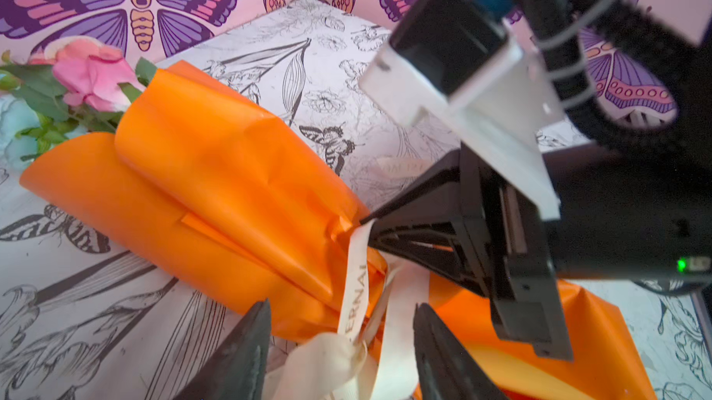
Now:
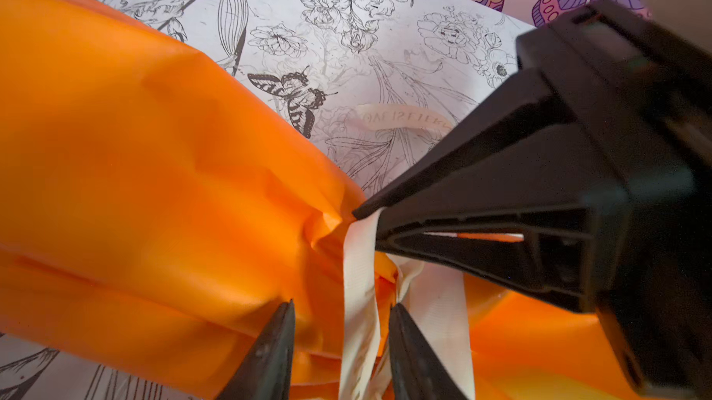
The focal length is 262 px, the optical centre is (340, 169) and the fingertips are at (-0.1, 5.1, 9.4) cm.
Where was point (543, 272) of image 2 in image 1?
[460, 266]
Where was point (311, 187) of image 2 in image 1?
[335, 202]
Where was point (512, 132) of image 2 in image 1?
[438, 182]
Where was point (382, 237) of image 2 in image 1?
[374, 238]
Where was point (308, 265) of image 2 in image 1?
[329, 250]
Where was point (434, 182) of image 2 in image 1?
[402, 205]
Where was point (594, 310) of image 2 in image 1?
[487, 292]
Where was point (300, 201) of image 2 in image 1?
[327, 209]
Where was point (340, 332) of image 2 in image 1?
[342, 292]
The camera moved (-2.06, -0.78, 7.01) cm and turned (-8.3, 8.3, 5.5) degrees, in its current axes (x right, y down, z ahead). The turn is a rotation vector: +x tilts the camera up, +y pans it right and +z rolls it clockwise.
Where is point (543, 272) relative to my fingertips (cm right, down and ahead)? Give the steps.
Same point in image 1: (460, 266)
Lens distortion: small
With the camera's turn undone = (460, 266) rotated by (8.3, -8.3, -5.5) degrees = (419, 212)
Disparity in x = 419 - 543 = -124 px
Pixels from centre = 419 - 340 = 79 px
Depth = (focal length * move right - pixels from centre * move ahead) / disparity = (262 * (-2.06) - 79 * 7.01) / (-124) = (-539.72 - 553.79) / (-124) = -1093.51 / (-124) = 8.8 cm
Right of the camera ≈ 6.9 cm
Down from the camera ≈ 3.2 cm
From the fingertips = (right, down, depth) - fingertips = (6.9, 3.2, 8.8) - (-0.1, 5.1, 9.4) = (7.0, -1.9, -0.6) cm
Is that point where the fingertips would close? no
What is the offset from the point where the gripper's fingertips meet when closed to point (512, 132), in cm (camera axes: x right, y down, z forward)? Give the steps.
Same point in image 1: (438, 182)
Lens distortion: small
With the camera's turn undone = (438, 182) rotated by (8.3, -8.3, -5.5) degrees = (396, 137)
Disparity in x = 396 - 512 = -116 px
Pixels from centre = 396 - 340 = 56 px
Depth = (focal length * move right - pixels from centre * move ahead) / disparity = (262 * (-2.06) - 56 * 7.01) / (-116) = (-539.72 - 392.56) / (-116) = -932.28 / (-116) = 8.0 cm
Right of the camera = (x - centre x) * depth / focal length = (512 - 340) * 8.0 / 262 = 5.3 cm
Down from the camera = (y - centre y) * depth / focal length = (132 - 169) * 8.0 / 262 = -1.1 cm
From the fingertips = (right, down, depth) - fingertips = (5.3, -1.1, 8.0) - (-0.1, 5.1, 9.4) = (5.4, -6.2, -1.4) cm
Is that point where the fingertips would close? no
